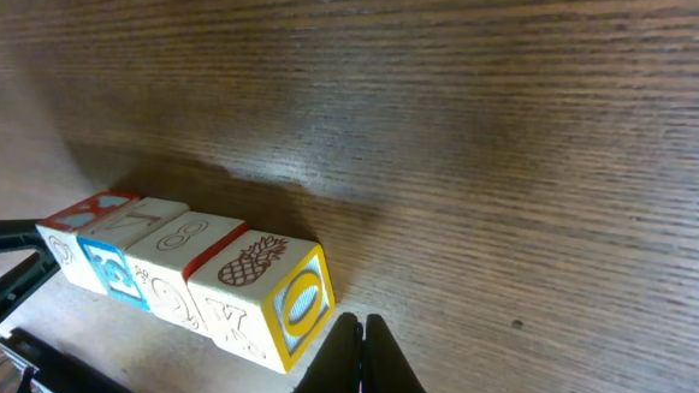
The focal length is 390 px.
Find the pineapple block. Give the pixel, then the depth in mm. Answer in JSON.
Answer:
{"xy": [298, 302], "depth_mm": 120}

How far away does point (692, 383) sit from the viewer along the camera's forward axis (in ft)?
0.292

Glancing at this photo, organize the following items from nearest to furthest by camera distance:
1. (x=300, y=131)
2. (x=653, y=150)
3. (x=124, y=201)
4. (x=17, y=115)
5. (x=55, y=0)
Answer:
(x=653, y=150) < (x=300, y=131) < (x=55, y=0) < (x=124, y=201) < (x=17, y=115)

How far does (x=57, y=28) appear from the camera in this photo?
14.6 centimetres

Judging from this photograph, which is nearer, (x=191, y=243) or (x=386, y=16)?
(x=386, y=16)

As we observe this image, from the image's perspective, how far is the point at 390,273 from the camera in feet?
0.394

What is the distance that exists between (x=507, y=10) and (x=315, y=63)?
46 mm

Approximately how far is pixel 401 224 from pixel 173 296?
0.078m

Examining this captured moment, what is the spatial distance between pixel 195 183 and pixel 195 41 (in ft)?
0.179

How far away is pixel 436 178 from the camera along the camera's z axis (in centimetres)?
9.7

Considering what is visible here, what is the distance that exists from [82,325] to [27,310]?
12.5cm

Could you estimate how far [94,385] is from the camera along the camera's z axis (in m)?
0.379

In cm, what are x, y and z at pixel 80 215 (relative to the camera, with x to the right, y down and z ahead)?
(-11.1, 0.8, 16.2)

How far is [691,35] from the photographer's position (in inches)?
2.40

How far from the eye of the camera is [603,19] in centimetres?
6.6

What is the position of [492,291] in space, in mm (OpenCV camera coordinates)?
(39, 26, 104)

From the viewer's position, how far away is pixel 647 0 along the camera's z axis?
2.42 inches

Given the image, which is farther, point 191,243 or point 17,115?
point 17,115
